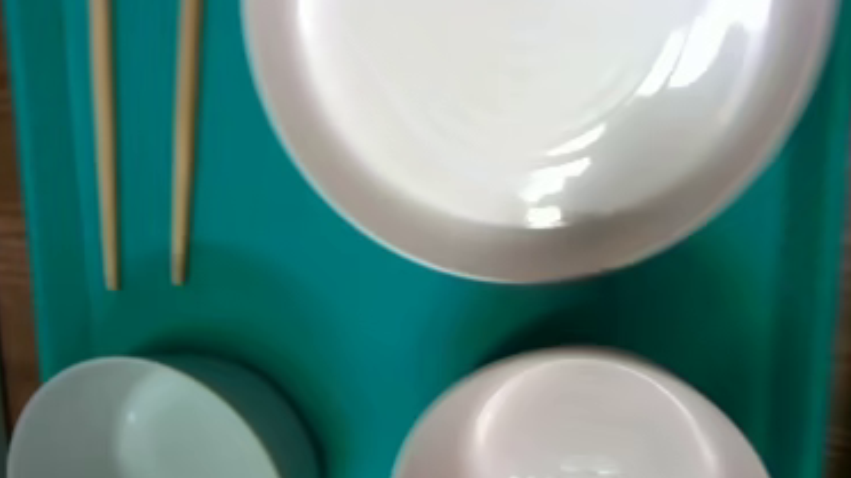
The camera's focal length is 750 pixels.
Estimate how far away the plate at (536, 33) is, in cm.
24.1
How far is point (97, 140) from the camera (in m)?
0.29
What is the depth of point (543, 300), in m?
0.27
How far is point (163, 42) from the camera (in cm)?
28.5
